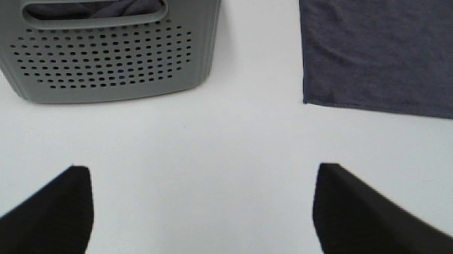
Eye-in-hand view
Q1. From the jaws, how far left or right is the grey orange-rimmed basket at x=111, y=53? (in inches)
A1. Roughly 3.3in to the left for the grey orange-rimmed basket at x=111, y=53.

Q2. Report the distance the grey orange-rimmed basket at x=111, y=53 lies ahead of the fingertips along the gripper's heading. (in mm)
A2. 262mm from the fingertips.

